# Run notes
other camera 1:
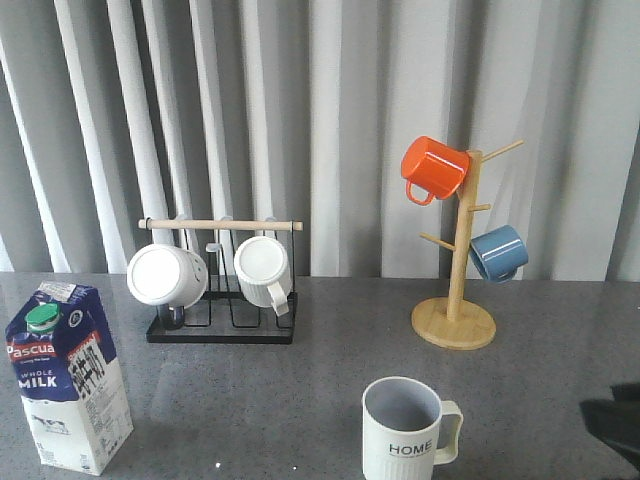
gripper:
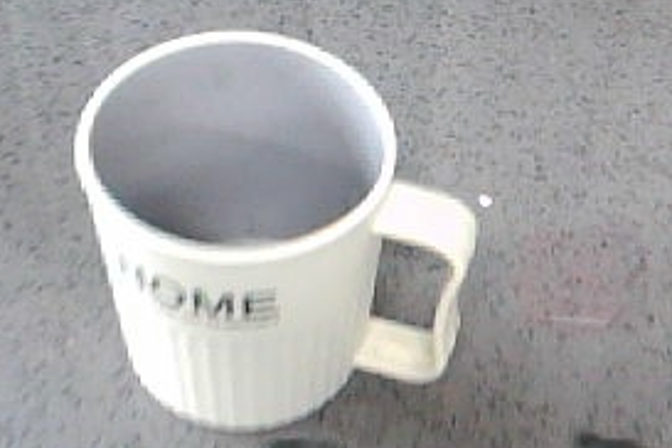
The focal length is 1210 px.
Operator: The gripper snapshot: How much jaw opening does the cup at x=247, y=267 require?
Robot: about 83 millimeters
